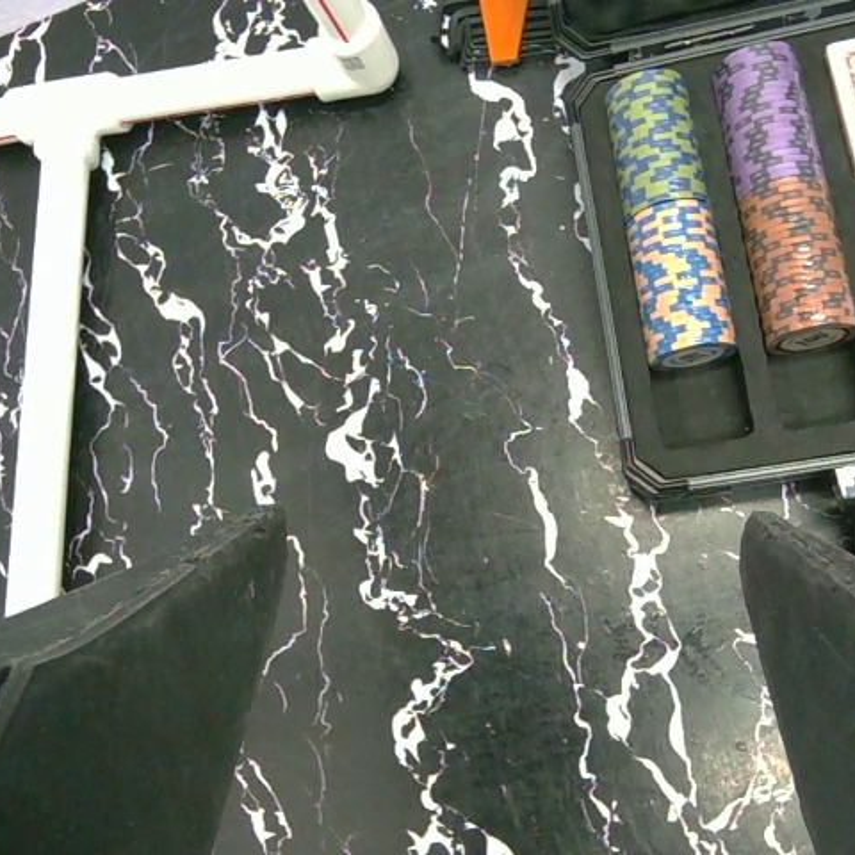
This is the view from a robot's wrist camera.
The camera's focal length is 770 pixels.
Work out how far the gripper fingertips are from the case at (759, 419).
I'd put it at 212 mm.
